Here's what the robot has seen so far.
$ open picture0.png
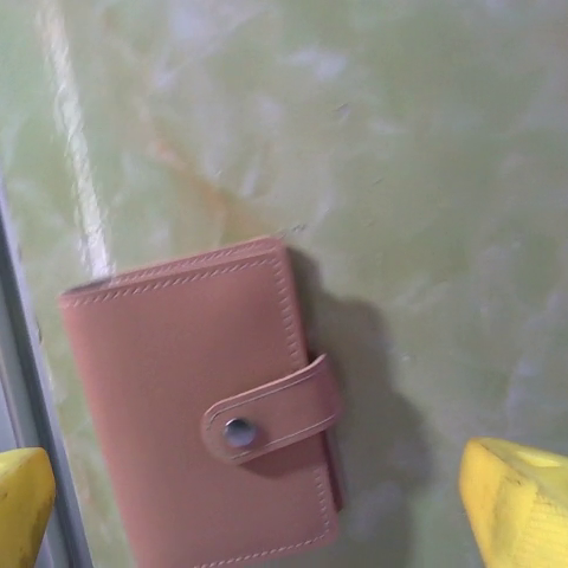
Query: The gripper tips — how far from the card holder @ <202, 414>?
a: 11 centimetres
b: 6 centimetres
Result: b
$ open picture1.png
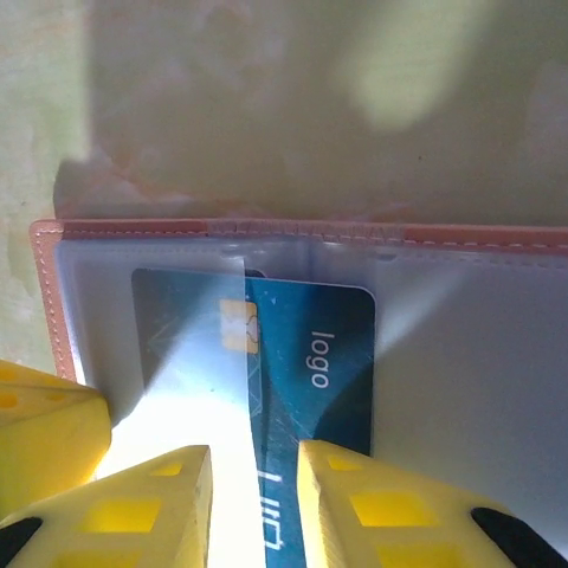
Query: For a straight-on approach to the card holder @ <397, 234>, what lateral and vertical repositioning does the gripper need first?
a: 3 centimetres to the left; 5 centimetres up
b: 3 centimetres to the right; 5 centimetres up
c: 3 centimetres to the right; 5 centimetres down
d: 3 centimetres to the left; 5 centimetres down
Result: b
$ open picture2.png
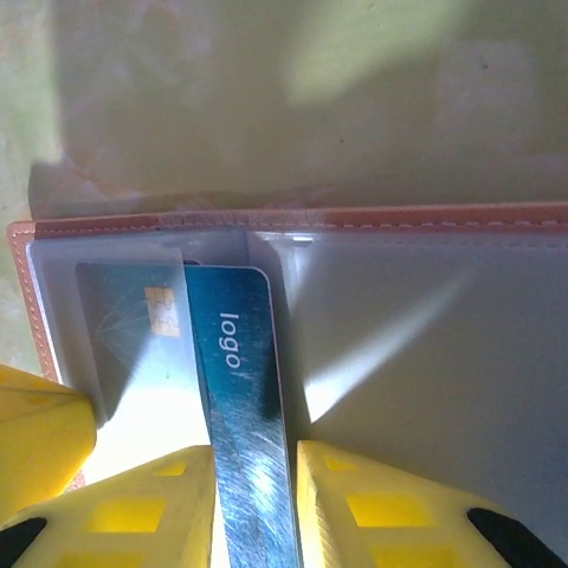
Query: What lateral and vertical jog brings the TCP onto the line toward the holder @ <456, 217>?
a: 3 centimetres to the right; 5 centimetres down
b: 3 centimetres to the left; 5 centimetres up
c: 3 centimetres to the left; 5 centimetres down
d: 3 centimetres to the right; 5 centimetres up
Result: d
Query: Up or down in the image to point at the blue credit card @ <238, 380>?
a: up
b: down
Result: a
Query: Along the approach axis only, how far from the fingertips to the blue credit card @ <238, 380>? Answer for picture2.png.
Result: 1 centimetre
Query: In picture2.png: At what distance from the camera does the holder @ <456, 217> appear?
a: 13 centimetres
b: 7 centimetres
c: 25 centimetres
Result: b
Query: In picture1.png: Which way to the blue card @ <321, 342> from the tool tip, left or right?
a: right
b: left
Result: a
